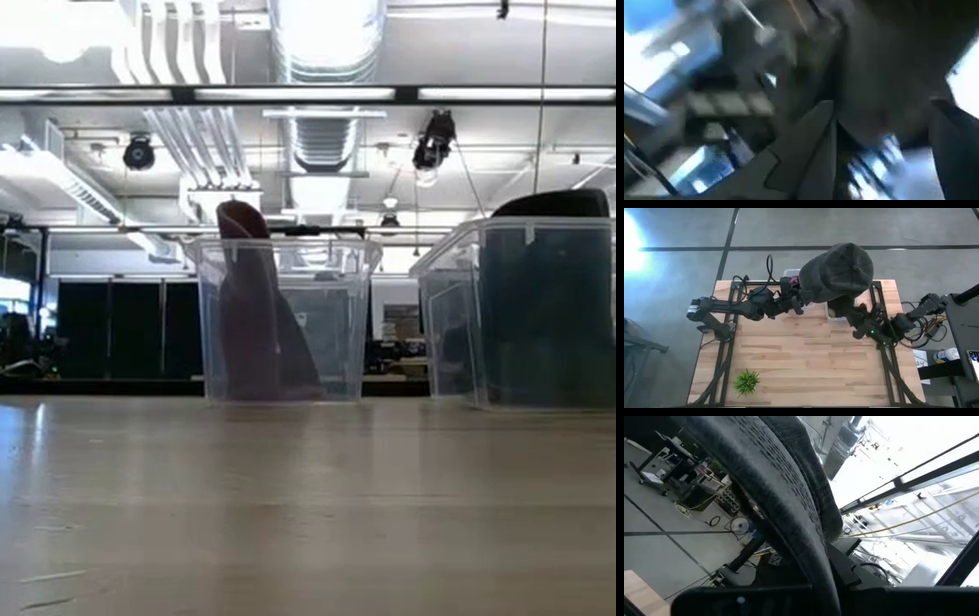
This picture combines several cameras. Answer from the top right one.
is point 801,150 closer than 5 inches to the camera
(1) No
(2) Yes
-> (2) Yes
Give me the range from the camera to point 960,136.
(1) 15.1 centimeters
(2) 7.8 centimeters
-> (2) 7.8 centimeters
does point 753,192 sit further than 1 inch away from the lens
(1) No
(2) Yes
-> (2) Yes
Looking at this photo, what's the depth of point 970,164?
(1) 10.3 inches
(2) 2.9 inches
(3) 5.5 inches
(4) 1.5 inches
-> (2) 2.9 inches
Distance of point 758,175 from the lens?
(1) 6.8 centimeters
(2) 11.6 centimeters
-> (1) 6.8 centimeters
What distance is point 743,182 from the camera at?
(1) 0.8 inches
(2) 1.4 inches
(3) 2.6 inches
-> (3) 2.6 inches
